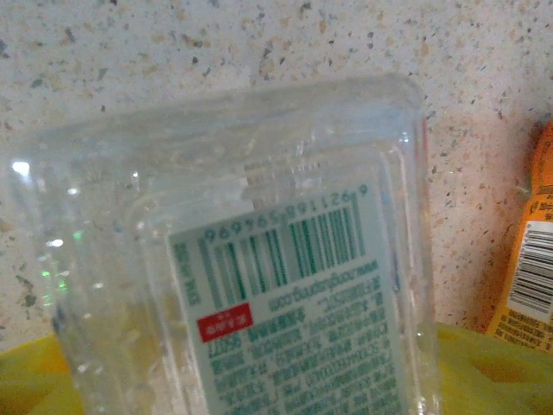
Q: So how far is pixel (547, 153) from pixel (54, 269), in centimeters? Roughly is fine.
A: 17 centimeters
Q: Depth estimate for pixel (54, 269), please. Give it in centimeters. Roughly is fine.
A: 8 centimeters
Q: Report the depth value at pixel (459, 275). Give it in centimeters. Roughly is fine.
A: 14 centimeters
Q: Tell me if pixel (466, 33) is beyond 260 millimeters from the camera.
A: no
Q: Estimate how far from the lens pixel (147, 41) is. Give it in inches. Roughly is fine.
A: 3 inches
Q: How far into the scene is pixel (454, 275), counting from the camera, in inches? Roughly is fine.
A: 5 inches
